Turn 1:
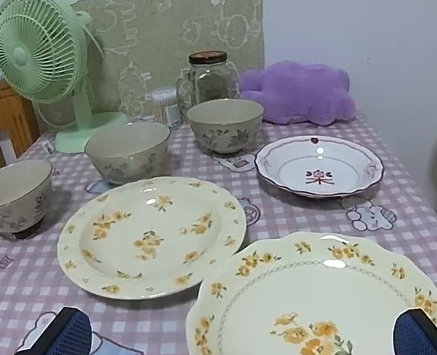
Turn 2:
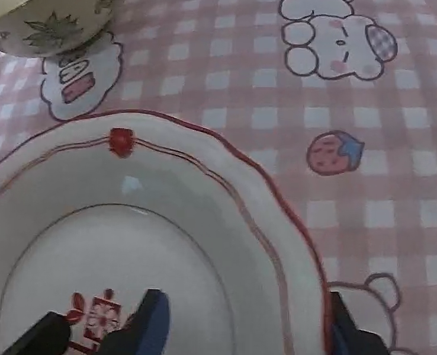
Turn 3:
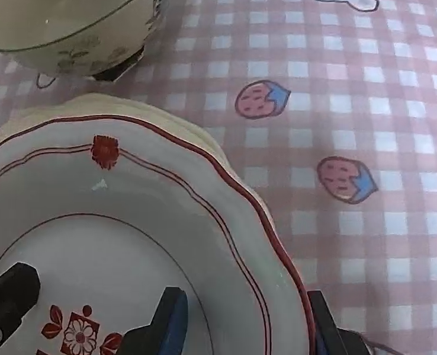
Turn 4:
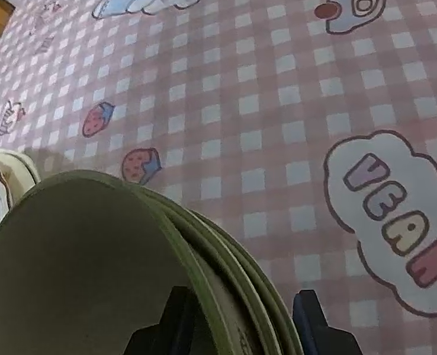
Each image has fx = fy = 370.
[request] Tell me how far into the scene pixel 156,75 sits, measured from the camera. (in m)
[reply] 0.254 m
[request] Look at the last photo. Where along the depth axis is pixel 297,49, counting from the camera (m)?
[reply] 0.211 m
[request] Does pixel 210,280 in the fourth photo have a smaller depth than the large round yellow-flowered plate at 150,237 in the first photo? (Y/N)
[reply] Y
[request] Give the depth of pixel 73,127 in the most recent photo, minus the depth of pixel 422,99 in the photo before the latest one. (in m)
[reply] 0.078 m
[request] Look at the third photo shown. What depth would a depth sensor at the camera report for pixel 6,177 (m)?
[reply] 0.142 m
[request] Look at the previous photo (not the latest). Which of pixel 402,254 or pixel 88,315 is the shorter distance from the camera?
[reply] pixel 88,315
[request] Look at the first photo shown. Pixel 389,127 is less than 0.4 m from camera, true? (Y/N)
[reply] N
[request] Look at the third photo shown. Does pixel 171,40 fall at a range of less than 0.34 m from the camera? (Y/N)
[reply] Y
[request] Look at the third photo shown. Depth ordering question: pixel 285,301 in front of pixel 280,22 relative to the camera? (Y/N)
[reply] Y
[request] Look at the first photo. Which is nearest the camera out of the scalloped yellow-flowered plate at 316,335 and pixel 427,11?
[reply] the scalloped yellow-flowered plate at 316,335
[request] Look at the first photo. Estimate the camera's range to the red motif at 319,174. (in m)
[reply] 0.510 m
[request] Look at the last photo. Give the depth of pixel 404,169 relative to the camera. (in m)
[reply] 0.159 m
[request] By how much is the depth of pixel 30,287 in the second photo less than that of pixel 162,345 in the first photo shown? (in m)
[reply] 0.149 m
